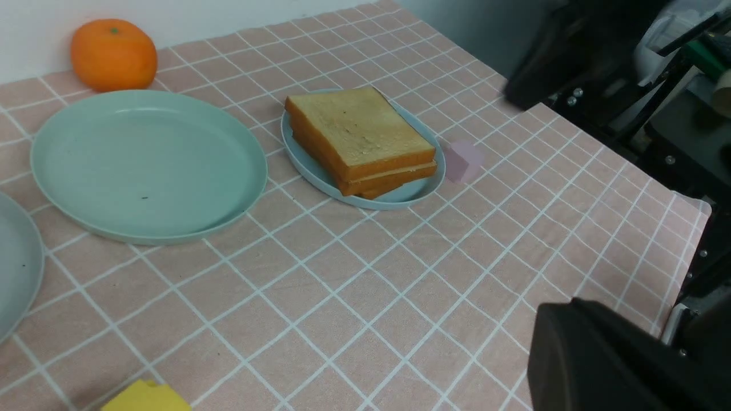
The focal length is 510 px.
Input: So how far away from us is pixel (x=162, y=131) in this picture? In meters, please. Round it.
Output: 0.54 m
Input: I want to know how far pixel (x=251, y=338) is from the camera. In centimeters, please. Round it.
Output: 41 cm
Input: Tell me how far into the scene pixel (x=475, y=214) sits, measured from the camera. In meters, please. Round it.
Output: 0.64 m
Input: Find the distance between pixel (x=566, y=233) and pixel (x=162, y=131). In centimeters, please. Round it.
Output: 50 cm
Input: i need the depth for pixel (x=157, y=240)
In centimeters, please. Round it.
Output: 43 cm
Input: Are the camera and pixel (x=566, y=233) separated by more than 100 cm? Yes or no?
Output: no
